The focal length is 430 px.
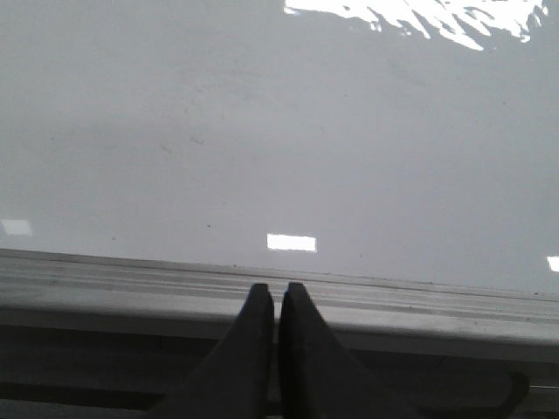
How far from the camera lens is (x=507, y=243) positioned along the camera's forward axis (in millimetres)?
176

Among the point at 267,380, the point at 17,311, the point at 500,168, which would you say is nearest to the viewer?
the point at 267,380

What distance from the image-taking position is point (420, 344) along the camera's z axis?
0.170 metres

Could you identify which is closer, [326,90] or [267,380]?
[267,380]

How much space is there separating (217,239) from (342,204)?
0.052 meters

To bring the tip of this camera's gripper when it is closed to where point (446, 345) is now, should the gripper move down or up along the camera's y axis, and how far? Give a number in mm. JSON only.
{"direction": "down", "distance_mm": 27}

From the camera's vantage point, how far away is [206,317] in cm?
15.7

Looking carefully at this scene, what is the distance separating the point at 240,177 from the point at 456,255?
9.2 centimetres

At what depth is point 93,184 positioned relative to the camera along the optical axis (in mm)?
167

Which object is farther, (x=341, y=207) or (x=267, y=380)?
(x=341, y=207)

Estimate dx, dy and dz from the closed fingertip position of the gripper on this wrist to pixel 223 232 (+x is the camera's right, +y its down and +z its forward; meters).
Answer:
(-0.022, -0.017, 0.053)

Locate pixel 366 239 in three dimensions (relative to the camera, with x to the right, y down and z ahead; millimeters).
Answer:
(35, 19, 173)

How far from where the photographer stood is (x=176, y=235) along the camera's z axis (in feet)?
0.548

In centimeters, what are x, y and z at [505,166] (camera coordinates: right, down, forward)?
(9.3, -1.1, 18.0)

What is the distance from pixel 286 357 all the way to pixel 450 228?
10.4cm

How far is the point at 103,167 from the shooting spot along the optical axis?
16.8 cm

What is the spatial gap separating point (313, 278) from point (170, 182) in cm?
6.7

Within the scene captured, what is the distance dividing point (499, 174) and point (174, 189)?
0.436 feet

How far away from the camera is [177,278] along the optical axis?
163 millimetres

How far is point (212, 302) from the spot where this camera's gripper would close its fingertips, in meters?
0.051

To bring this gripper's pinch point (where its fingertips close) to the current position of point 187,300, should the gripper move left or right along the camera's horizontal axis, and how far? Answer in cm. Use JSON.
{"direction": "left", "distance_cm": 3.4}

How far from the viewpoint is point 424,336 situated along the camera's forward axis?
16.6 cm

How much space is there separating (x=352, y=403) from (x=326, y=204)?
0.368 feet

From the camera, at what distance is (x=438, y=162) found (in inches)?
7.04

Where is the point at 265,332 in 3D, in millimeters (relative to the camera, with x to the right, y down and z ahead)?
(-3, 28, 87)

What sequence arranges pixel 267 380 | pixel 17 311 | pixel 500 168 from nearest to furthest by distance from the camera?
pixel 267 380 → pixel 17 311 → pixel 500 168
